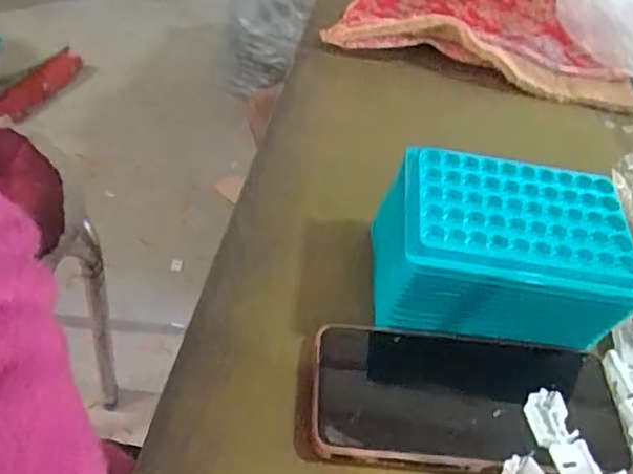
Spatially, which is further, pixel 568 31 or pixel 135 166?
pixel 135 166

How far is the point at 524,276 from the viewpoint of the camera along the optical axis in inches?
13.47

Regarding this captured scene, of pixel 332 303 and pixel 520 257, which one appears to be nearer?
pixel 520 257

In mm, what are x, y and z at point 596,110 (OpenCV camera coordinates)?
(250, -113, 582)

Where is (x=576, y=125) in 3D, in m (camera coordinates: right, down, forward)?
(0.232, -0.099, 0.581)

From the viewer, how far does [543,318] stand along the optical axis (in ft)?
1.180

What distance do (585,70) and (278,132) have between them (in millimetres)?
314

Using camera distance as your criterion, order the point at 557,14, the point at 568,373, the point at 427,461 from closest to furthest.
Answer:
the point at 427,461, the point at 568,373, the point at 557,14

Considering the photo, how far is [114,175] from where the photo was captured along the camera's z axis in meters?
1.476

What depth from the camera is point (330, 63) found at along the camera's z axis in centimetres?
58.4

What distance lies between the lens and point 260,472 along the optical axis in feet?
1.050

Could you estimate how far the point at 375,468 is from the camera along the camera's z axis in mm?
329

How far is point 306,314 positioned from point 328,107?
24.0cm

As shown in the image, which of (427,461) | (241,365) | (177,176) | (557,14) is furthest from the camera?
(177,176)

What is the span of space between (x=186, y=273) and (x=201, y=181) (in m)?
0.223

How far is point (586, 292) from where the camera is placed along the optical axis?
0.345 meters

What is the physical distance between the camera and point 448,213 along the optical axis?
0.355 m

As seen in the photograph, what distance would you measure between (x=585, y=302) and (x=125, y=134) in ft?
4.408

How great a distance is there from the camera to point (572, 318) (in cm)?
35.8

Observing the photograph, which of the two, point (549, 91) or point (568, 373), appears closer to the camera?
point (568, 373)

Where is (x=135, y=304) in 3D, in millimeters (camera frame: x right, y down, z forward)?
(-339, 127, 1230)

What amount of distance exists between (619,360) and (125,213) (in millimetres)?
1199

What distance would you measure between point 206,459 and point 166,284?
97.9 centimetres
